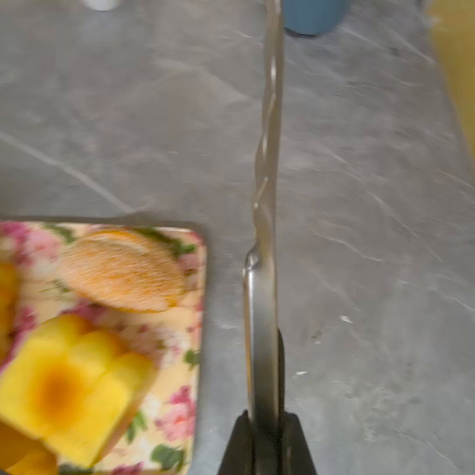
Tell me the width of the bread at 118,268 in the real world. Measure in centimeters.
6.7 centimeters
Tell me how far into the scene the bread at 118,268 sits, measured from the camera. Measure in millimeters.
253 millimeters
